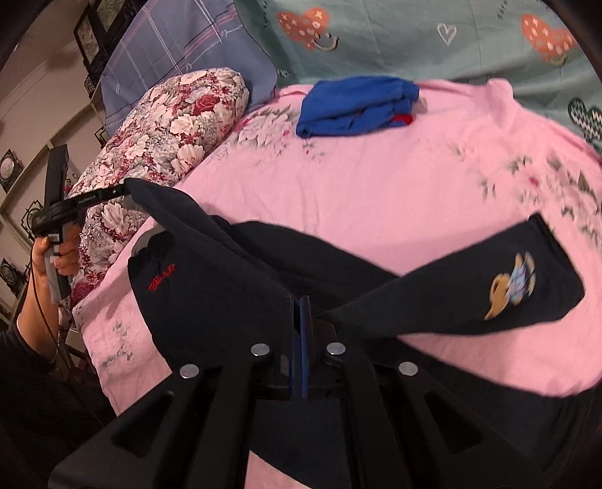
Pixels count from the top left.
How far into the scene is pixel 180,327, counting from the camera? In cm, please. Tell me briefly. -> 23.8 cm from the camera.
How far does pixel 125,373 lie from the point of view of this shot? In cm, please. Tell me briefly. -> 21.3 cm.
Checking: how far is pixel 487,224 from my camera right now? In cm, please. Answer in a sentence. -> That's 20.5 cm.
